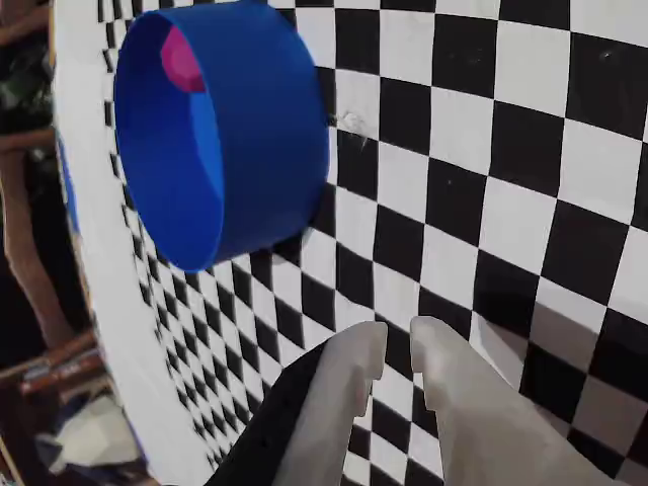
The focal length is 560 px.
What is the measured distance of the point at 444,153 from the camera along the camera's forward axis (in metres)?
0.147

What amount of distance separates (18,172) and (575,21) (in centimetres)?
83.0

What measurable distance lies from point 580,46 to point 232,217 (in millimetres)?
112

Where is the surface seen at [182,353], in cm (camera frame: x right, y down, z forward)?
(-12.8, 8.1, 36.8)

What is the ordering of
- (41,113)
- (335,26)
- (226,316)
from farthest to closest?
(41,113) → (226,316) → (335,26)

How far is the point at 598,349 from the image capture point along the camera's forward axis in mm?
127

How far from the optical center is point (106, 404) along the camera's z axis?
124.1 cm

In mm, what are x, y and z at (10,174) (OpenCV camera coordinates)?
(-545, -99, 681)

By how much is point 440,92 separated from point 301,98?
50 mm

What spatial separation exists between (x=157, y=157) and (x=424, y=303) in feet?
0.466

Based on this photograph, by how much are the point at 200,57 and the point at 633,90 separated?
11.8cm

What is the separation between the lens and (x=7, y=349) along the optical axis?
3.329 feet

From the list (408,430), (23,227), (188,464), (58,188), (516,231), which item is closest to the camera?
(516,231)

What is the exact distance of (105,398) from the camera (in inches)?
49.98

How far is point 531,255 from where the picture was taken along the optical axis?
0.136 metres

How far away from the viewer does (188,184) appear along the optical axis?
24.2cm

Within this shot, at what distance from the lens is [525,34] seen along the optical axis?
11.7 centimetres

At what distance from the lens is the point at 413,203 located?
0.161 m

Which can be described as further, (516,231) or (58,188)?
(58,188)

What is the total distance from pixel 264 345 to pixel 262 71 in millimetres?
143

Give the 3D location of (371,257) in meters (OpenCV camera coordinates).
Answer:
(0.002, 0.006, 0.182)

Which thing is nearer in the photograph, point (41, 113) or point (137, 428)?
point (137, 428)
